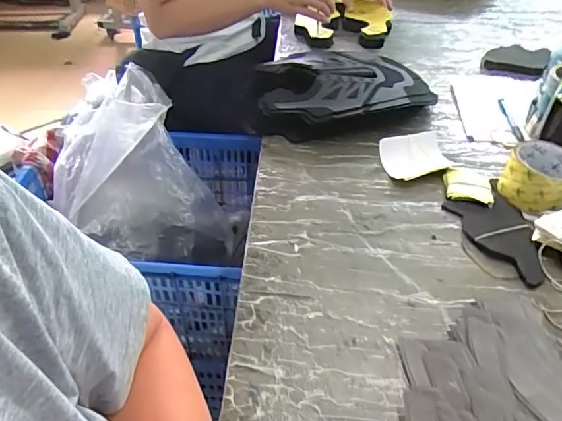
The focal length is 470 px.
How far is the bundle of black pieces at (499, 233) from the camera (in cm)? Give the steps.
Opposite edges: (445, 199), (544, 280)
Physical span ≈ 16.1 cm
Apparent span = √((544 - 445)² + (280 - 199)²) = 128 px
Depth = focal length × physical span / apparent span = 470 × 16.1 / 128 = 59.1 cm
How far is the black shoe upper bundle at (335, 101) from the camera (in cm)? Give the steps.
Opposite edges: (254, 130), (426, 83)
Physical span ≈ 32.0 cm
Apparent span = √((426 - 254)² + (130 - 83)²) = 178 px
Depth = focal length × physical span / apparent span = 470 × 32.0 / 178 = 84.5 cm
